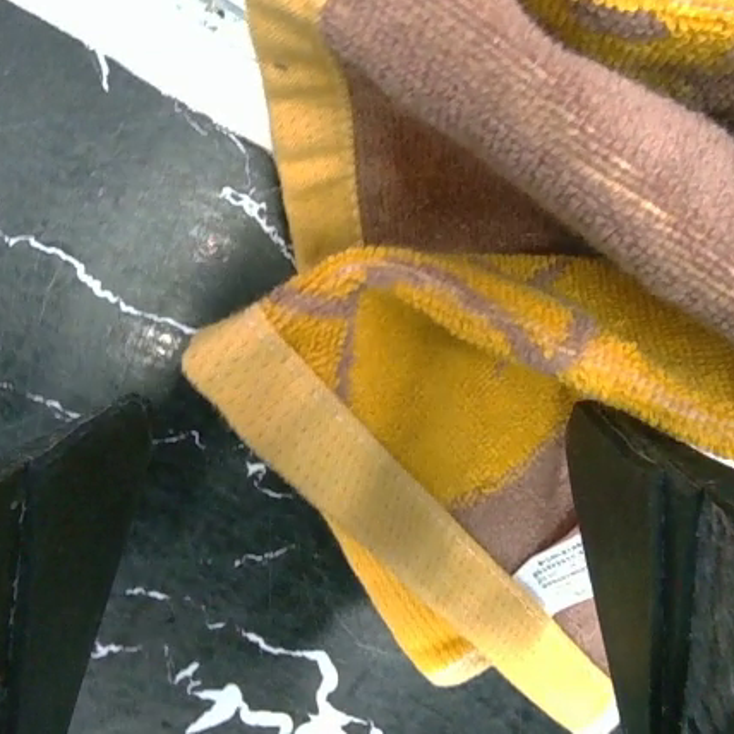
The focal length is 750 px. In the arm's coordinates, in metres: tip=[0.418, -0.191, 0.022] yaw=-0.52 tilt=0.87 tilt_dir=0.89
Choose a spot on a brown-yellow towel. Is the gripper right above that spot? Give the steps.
Brown-yellow towel: pixel (695, 189)
Spot straight below the gripper: (354, 415)
Error right in the image ≈ 0.034 m
Error up in the image ≈ 0.036 m
Image right, in the arm's axes = (cos(yaw), sin(yaw)) = (cos(-0.52), sin(-0.52)) = (0.868, -0.497)
Image up, in the arm's axes = (-sin(yaw), cos(yaw)) = (0.497, 0.868)
Move = error right · image right + error up · image up = 0.034 · (0.868, -0.497) + 0.036 · (0.497, 0.868) = (0.047, 0.014) m
Goal = tip + move = (0.418, -0.191) + (0.047, 0.014) = (0.465, -0.177) m
Distance to move = √(0.047² + 0.014²) = 0.049 m
Lined up (within 0.02 m)? 0.049 ≥ 0.02, so no
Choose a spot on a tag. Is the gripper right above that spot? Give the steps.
Tag: pixel (553, 575)
Spot straight below the gripper: (354, 415)
Error right in the image ≈ 0.042 m
Error up in the image ≈ -0.036 m
Image right, in the arm's axes = (cos(yaw), sin(yaw)) = (cos(-0.52), sin(-0.52)) = (0.868, -0.497)
Image up, in the arm's axes = (-sin(yaw), cos(yaw)) = (0.497, 0.868)
Move = error right · image right + error up · image up = 0.042 · (0.868, -0.497) + (-0.036) · (0.497, 0.868) = (0.019, -0.052) m
Goal = tip + move = (0.418, -0.191) + (0.019, -0.052) = (0.437, -0.243) m
Distance to move = √(0.019² + (-0.052)²) = 0.055 m
Lined up (within 0.02 m)? 0.055 ≥ 0.02, so no
